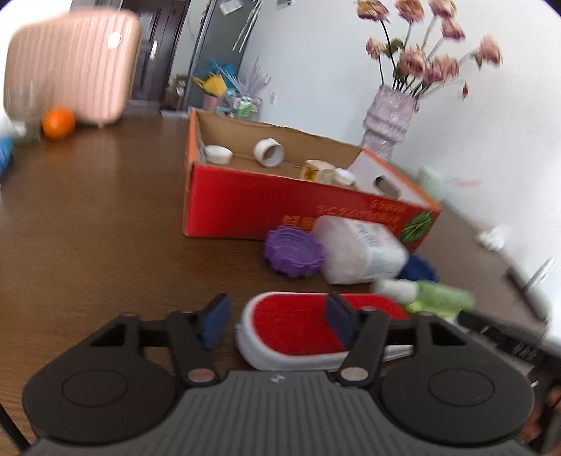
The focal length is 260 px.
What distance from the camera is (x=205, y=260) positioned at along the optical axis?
0.210 m

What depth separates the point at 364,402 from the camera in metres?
0.048

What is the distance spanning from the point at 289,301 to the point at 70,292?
0.501 feet

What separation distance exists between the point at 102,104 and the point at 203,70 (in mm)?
2549

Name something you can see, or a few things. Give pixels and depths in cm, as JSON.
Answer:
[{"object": "worktop", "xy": [87, 228], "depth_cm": 19.0}, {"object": "purple lid", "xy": [292, 252], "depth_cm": 21.9}, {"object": "tape roll", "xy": [269, 151], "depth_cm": 41.5}, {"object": "lint brush", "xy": [298, 329], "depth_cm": 13.9}, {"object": "white cap", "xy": [217, 154], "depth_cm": 36.8}]

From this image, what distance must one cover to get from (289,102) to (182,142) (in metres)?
1.430

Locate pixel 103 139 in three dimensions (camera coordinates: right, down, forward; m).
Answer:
(-0.294, -0.160, 0.347)

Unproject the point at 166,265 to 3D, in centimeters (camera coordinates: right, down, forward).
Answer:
(-8.8, 2.4, 19.1)

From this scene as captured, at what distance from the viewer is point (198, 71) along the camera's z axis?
238.0cm

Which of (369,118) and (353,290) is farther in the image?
(369,118)

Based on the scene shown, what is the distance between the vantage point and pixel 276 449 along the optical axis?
0.119ft

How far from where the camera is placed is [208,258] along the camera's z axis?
0.212 m

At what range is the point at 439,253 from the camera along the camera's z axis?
364 millimetres

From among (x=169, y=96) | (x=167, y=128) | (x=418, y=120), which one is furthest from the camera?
(x=169, y=96)

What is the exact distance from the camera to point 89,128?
370 mm

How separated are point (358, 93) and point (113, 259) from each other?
123.1 centimetres

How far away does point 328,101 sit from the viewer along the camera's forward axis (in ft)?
4.140

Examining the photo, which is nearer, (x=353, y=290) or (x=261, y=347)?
(x=261, y=347)
